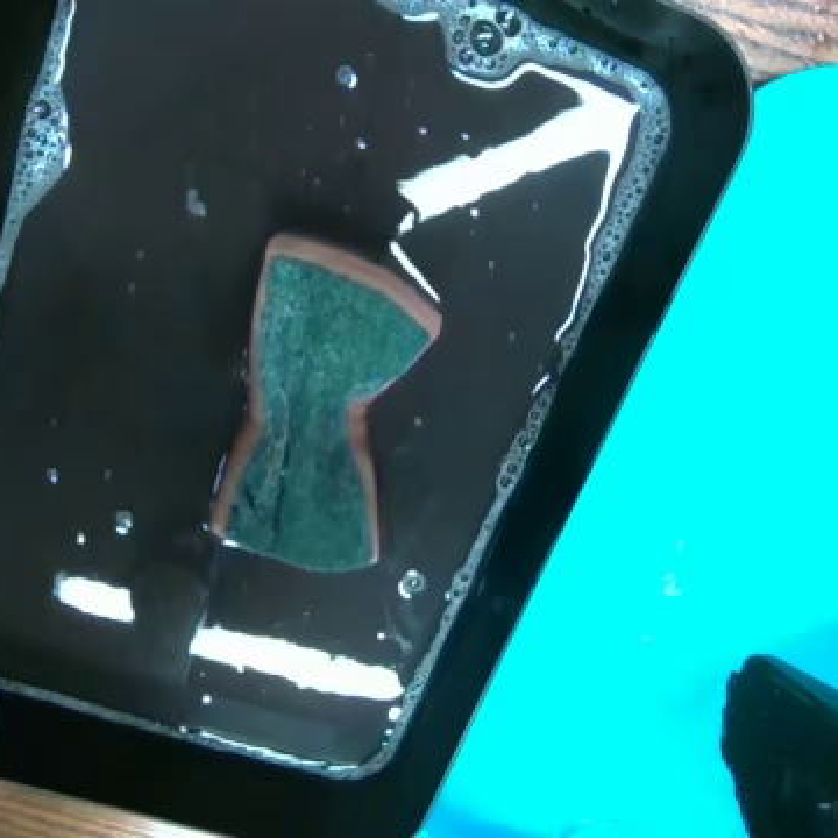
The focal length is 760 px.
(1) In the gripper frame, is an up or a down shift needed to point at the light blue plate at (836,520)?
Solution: Down
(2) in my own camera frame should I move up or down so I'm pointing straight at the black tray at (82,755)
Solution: Down
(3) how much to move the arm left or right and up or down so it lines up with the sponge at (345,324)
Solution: Left: 0.4 cm, then up: 0.5 cm
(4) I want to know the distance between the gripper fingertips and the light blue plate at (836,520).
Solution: Approximately 23.6 cm
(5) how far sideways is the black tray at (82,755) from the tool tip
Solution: Left: 9.2 cm
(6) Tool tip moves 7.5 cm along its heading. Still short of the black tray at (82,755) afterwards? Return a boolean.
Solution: True
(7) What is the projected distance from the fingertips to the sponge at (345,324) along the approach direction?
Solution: Approximately 12.7 cm
